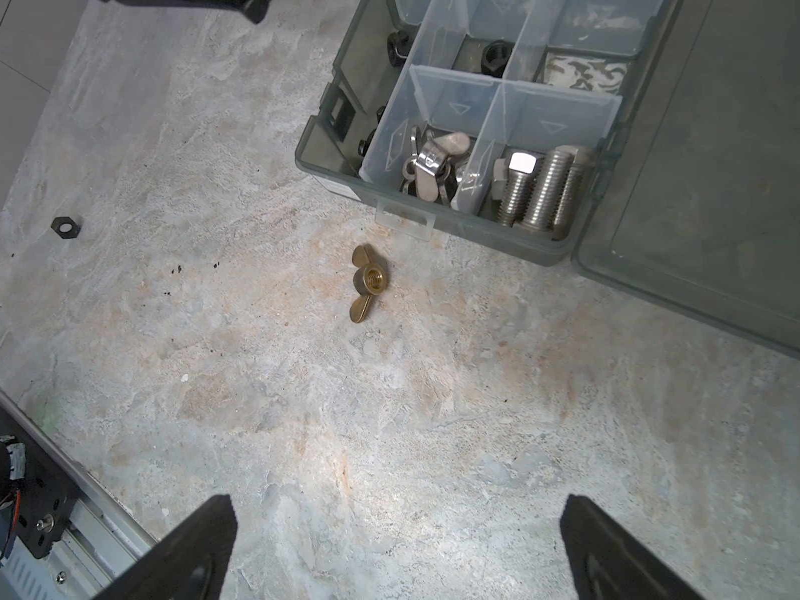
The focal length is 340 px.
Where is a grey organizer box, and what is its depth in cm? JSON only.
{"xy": [514, 111], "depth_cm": 21.1}
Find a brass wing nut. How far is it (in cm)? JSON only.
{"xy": [370, 280], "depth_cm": 25.6}
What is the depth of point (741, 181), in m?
0.201
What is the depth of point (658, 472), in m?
0.195
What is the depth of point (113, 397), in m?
0.350
